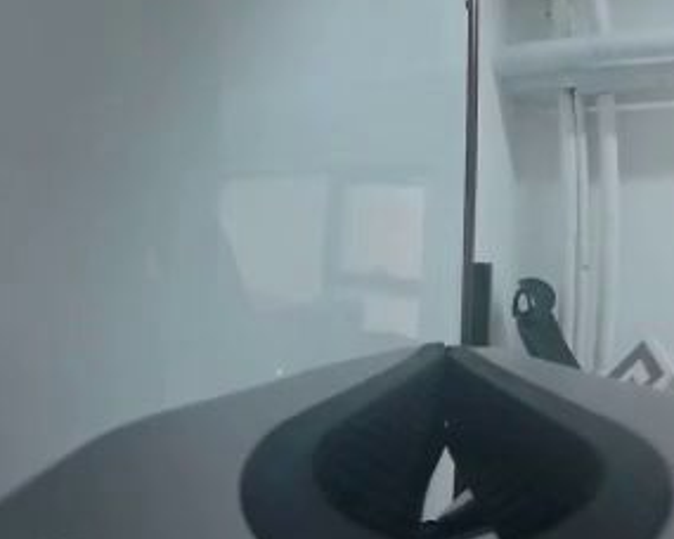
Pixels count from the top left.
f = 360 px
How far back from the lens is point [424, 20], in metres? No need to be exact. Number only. 0.20
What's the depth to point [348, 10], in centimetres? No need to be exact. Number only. 14
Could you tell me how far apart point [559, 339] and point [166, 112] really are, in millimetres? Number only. 1523
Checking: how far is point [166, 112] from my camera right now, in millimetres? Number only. 94
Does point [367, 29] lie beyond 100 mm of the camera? Yes.
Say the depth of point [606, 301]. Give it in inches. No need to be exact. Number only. 52
